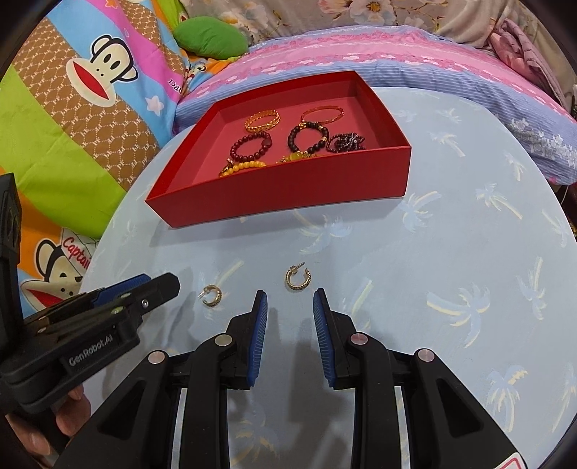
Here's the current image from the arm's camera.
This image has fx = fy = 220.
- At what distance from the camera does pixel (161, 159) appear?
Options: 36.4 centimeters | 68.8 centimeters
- 36.4 centimeters
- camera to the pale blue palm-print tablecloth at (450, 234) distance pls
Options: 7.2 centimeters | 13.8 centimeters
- 13.8 centimeters
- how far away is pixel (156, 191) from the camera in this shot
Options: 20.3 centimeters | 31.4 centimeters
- 20.3 centimeters
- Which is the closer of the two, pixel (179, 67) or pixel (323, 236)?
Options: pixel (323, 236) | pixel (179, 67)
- pixel (323, 236)
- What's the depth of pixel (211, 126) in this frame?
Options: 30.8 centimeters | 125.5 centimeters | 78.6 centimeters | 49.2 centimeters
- 30.8 centimeters
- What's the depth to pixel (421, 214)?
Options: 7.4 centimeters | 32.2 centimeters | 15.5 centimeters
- 15.5 centimeters
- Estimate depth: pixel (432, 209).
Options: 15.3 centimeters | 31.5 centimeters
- 15.3 centimeters
